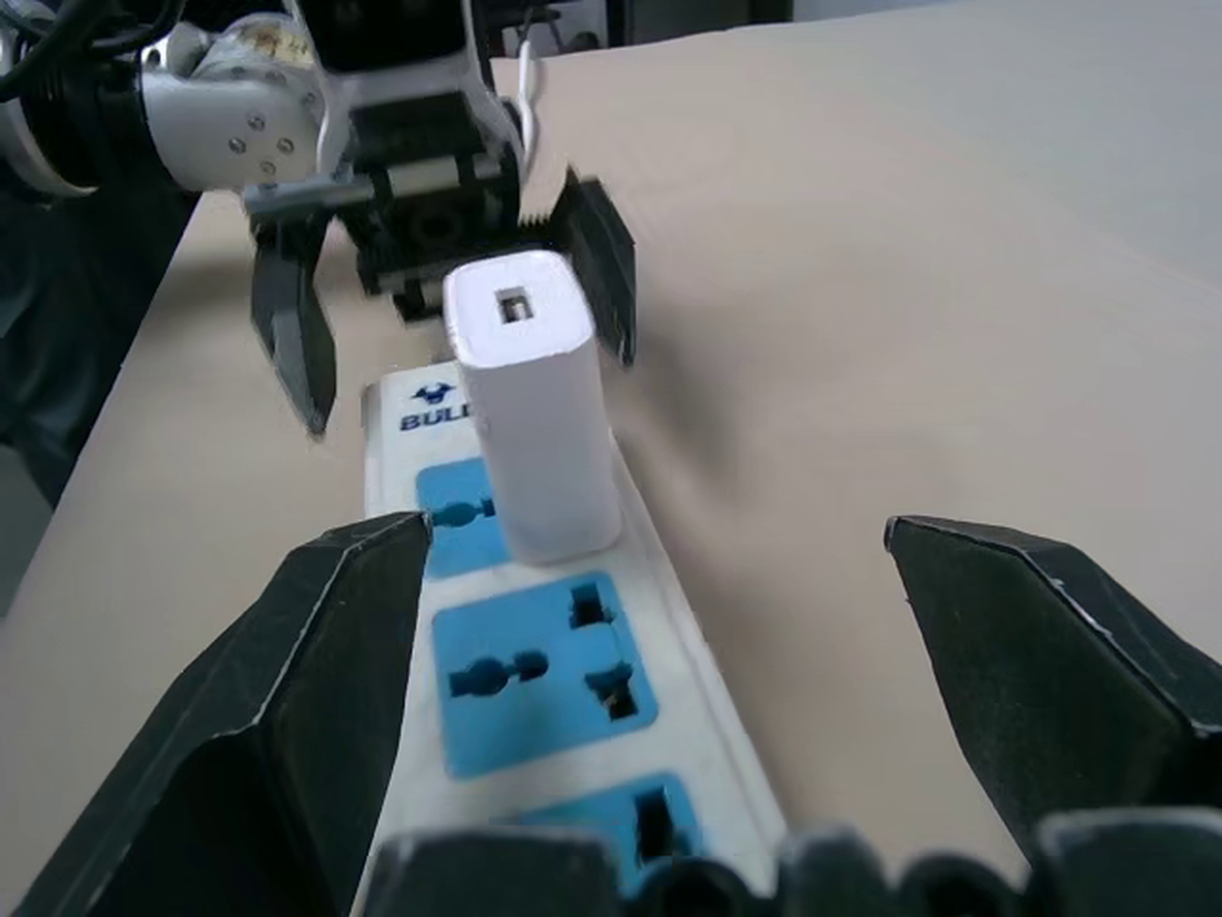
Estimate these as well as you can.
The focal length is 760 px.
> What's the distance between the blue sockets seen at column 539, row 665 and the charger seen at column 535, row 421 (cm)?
4.4 cm.
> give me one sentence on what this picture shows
A white power strip with blue sockets lies on a beige surface with a white block-shaped adapter standing on it, and dark gripper jaws are in view.
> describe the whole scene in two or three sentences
A white power strip with blue socket panels lies on a plain beige surface, with a white block-shaped adapter standing on it. A second robot arm with an open black gripper is behind it at the upper left. The jaws of the camera's own gripper frame the view at the bottom left and right.
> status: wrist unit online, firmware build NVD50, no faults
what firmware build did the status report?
Build NVD50
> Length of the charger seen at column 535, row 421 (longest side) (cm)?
6.1 cm.
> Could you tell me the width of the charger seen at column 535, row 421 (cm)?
2.3 cm.
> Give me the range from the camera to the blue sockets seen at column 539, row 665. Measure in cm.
13.6 cm.
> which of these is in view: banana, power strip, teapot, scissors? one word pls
None-listed items aside, strip.
